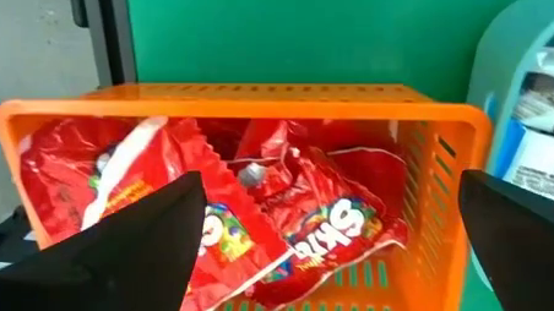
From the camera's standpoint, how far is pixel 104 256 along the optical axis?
0.214 feet

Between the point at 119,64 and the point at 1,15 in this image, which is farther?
the point at 1,15

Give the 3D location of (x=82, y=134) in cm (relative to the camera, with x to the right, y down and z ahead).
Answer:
(-6.8, -0.8, 14.2)

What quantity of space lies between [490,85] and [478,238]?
0.05 m

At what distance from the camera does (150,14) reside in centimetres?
16.4

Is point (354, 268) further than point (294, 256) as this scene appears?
Yes

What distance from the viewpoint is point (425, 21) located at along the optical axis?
0.15 metres

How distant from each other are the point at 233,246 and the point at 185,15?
94mm

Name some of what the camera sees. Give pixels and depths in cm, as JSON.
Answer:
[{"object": "orange tray", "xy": [234, 104], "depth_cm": 11.5}]

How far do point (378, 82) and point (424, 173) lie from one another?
0.04 m

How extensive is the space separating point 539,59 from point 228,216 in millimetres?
119

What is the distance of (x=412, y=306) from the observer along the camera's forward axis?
0.17 meters

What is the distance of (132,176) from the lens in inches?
5.48

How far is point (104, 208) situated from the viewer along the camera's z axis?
5.53 inches

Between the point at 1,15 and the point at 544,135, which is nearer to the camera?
the point at 544,135

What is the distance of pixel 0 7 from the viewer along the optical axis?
107.3cm

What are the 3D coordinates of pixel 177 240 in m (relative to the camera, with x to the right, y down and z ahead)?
(-0.021, 0.018, 0.088)

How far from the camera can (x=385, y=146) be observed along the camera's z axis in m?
0.16
